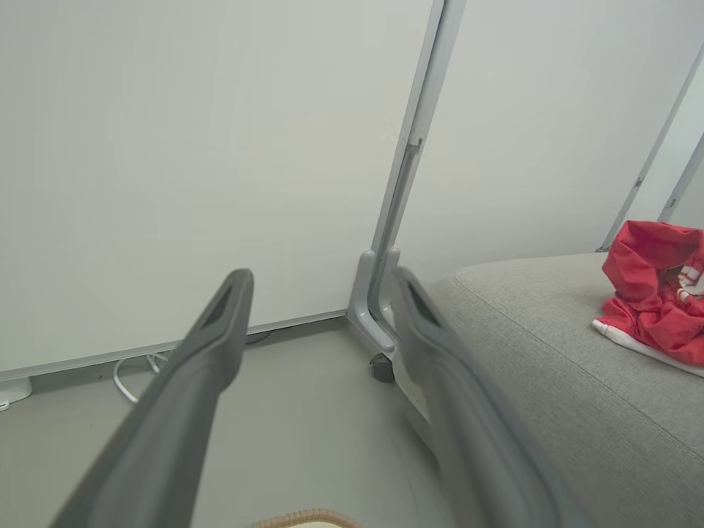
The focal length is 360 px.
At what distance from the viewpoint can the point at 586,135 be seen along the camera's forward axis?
3.378ft

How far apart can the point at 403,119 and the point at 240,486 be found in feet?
2.338

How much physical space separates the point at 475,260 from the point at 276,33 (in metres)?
0.813

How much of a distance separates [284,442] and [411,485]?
0.745 feet

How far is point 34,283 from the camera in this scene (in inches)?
19.49

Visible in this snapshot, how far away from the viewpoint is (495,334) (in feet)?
1.605

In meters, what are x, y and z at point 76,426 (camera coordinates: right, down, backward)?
(-0.455, 0.270, -0.561)

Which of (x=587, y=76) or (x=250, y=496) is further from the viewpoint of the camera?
(x=587, y=76)

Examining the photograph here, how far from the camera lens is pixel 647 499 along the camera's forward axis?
34.0 cm

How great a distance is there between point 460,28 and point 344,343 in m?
0.728

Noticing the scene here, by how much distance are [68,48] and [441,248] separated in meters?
0.855

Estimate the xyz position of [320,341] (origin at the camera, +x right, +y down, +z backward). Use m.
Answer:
(-0.078, 0.190, -0.887)

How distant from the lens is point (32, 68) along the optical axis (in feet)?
1.271

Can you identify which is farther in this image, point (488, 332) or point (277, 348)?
point (277, 348)

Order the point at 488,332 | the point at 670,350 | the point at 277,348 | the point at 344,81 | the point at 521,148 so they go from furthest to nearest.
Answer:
the point at 521,148 → the point at 277,348 → the point at 344,81 → the point at 488,332 → the point at 670,350

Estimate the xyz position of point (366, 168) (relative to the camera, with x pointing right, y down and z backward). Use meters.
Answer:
(0.030, -0.195, -0.726)

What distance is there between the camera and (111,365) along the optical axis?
26.99 inches

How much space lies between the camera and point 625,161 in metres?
1.202

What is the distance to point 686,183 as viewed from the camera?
1157 mm

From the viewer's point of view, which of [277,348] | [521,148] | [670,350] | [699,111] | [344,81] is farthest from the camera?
[699,111]

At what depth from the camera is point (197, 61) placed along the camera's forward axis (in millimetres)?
481

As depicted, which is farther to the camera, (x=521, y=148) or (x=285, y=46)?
(x=521, y=148)

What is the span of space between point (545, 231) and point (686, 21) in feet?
2.322
